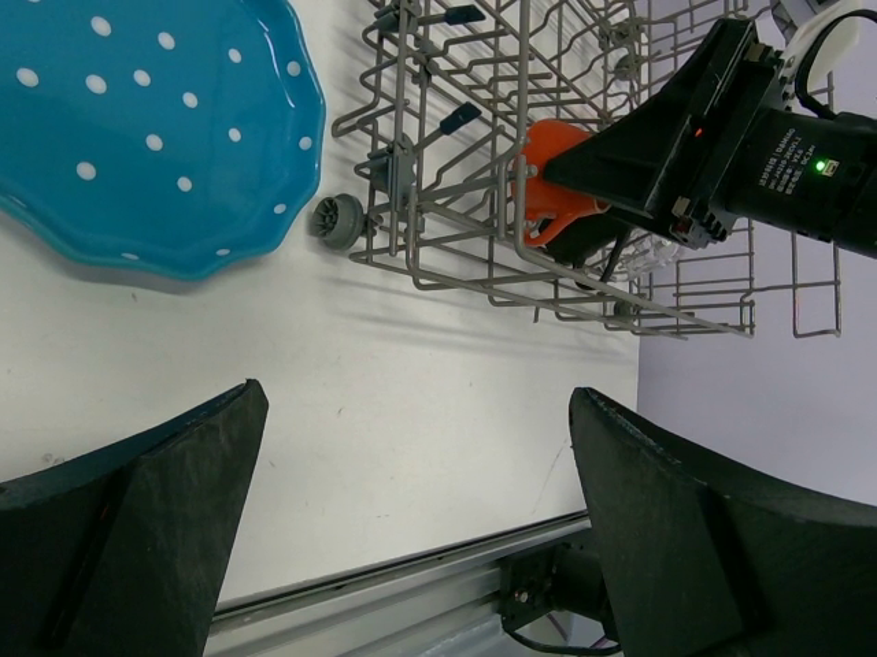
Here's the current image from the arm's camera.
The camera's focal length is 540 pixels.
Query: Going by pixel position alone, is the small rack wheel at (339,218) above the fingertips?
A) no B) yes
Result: B
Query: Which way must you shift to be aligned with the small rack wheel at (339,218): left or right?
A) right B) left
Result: B
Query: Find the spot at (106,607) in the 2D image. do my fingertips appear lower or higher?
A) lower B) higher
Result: B
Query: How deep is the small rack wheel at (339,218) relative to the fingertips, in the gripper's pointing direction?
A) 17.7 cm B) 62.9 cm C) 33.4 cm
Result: A
